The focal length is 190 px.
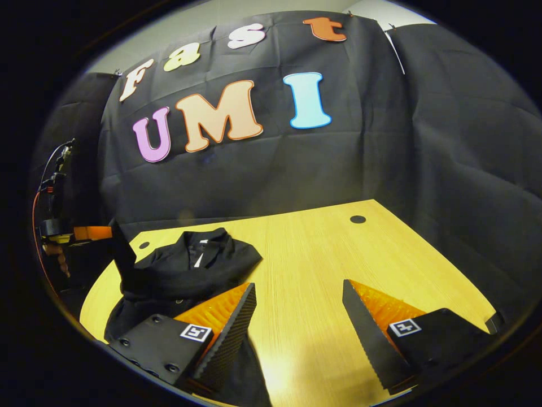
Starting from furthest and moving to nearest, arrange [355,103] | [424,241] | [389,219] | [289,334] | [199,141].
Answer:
[199,141] → [355,103] → [389,219] → [424,241] → [289,334]

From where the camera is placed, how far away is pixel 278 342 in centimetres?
21.3

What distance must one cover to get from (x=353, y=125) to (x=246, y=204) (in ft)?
1.970

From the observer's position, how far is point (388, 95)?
0.556 meters

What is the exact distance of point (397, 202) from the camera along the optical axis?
721mm

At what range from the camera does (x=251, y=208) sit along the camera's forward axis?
84.4cm

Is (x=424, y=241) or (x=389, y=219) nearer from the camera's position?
(x=424, y=241)

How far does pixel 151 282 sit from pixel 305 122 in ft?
2.571

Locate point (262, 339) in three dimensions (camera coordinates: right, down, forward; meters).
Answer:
(-0.022, 0.244, 0.223)

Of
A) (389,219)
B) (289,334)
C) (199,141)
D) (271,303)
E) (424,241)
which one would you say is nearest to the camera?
(289,334)

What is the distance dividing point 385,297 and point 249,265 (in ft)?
1.215

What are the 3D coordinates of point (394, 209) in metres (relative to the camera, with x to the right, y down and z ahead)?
(0.577, 0.018, 0.736)

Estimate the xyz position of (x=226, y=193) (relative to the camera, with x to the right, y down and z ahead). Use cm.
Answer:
(-20.6, -5.5, 84.0)

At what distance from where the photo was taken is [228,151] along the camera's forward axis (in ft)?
2.528

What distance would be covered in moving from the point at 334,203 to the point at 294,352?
0.654m

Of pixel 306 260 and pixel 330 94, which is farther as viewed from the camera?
pixel 330 94

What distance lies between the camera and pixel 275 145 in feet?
2.390

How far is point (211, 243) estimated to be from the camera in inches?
20.49

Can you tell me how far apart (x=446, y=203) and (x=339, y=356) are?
78.9 centimetres

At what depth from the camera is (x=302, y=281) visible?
0.342m

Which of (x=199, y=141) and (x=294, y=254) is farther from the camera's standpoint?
(x=199, y=141)

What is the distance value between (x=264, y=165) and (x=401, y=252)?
619mm

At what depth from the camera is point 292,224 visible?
61.2cm
